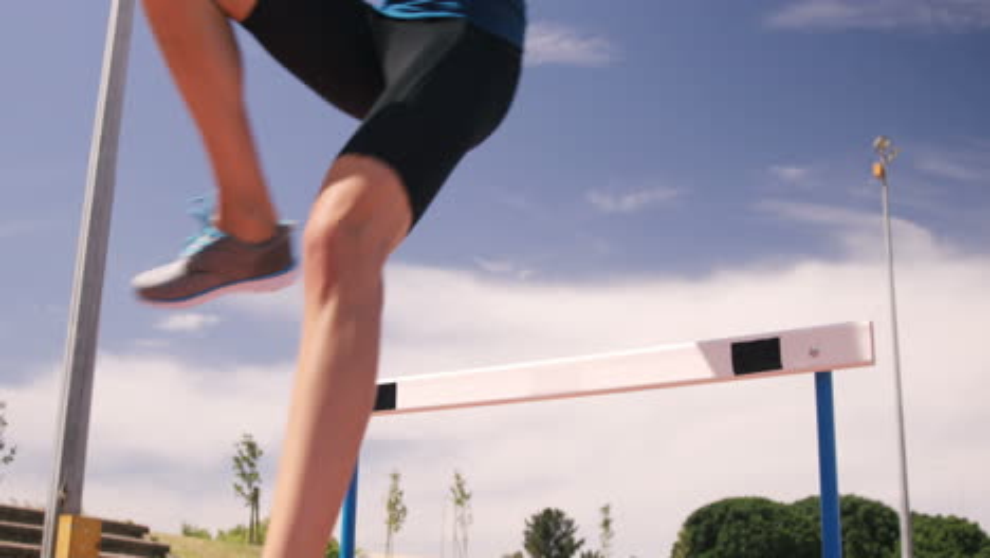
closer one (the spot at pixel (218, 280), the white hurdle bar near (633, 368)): spot at pixel (218, 280)
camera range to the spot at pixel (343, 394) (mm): 1432
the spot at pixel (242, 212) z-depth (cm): 176.3
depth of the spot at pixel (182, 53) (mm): 1677
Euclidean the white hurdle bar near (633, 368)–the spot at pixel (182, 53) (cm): 160.3
